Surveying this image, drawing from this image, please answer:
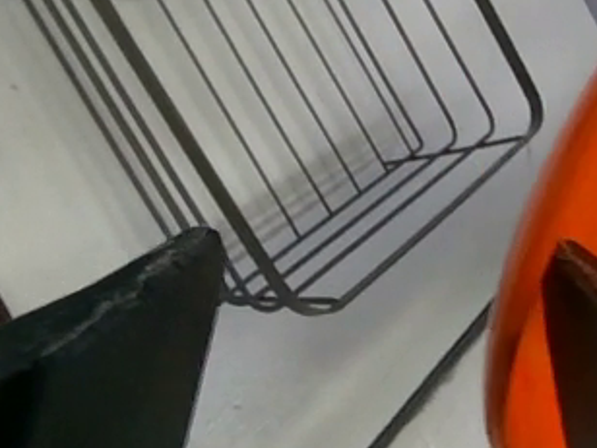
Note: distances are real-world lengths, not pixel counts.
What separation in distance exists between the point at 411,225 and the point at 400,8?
0.178 metres

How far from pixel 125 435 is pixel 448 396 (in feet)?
1.443

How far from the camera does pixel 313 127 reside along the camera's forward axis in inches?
19.98

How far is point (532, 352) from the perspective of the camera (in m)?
0.147

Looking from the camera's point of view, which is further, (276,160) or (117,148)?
(276,160)

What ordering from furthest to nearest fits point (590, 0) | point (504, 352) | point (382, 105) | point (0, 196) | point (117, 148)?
point (590, 0)
point (382, 105)
point (117, 148)
point (0, 196)
point (504, 352)

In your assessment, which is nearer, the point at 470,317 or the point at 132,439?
the point at 132,439

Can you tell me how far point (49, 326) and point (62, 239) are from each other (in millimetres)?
306

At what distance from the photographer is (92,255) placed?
1.314 ft

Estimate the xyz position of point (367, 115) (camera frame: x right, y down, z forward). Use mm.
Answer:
(50, -78, 540)

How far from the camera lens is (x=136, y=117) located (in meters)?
0.420

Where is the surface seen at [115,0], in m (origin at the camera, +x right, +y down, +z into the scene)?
(-0.103, -0.127, 0.441)

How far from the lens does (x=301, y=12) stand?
524mm

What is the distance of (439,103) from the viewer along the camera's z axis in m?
0.590

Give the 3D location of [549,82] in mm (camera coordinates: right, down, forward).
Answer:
(240, -135, 699)

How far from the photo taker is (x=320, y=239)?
19.28 inches

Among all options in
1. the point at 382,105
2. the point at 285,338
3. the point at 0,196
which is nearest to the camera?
the point at 0,196

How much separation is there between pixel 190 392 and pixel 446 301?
0.425 metres

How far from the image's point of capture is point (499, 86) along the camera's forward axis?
2.124 feet

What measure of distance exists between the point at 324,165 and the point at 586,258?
38.9cm

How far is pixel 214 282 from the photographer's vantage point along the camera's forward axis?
0.154 m

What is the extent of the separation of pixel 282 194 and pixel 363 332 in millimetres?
103

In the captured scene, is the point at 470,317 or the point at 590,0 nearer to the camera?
the point at 470,317
